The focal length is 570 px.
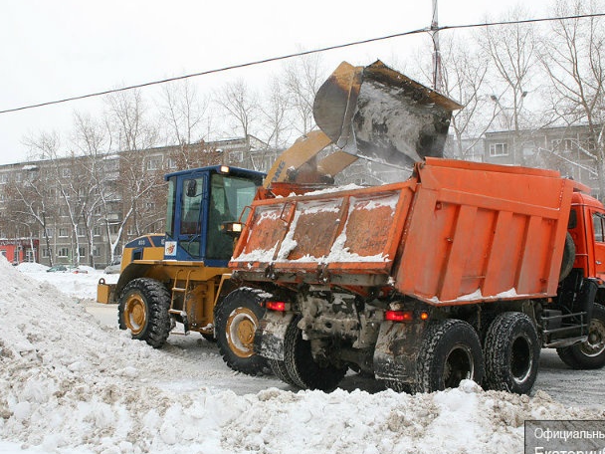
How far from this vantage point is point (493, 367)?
6.18m

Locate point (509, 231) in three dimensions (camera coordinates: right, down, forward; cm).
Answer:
(237, 5, 663)

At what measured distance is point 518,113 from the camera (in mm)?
34048

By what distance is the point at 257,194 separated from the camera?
7718mm

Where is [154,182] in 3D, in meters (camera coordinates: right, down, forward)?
(-10.58, -3.17, 40.47)

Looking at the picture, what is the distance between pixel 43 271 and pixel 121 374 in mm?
42169

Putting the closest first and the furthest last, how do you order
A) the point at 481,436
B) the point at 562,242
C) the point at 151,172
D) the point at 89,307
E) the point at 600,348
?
the point at 481,436 → the point at 562,242 → the point at 600,348 → the point at 89,307 → the point at 151,172

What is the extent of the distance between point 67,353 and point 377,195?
15.2ft

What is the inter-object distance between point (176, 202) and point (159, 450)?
19.0ft

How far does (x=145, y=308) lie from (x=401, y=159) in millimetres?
4824

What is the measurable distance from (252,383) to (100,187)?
132 feet

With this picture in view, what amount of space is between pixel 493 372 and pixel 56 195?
5169cm

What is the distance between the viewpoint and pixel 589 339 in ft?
29.5

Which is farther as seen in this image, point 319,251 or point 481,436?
point 319,251

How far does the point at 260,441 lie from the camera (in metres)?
4.37

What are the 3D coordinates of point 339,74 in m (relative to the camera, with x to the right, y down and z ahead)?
(0.47, -1.93, 7.27)

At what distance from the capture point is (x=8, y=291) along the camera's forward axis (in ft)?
27.8

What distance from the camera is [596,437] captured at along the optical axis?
4355mm

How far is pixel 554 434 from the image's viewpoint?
4.39 m

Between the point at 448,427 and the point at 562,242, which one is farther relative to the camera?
the point at 562,242

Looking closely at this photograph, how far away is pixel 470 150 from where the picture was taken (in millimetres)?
33121

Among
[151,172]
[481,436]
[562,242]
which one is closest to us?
[481,436]

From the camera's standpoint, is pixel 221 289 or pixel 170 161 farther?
pixel 170 161
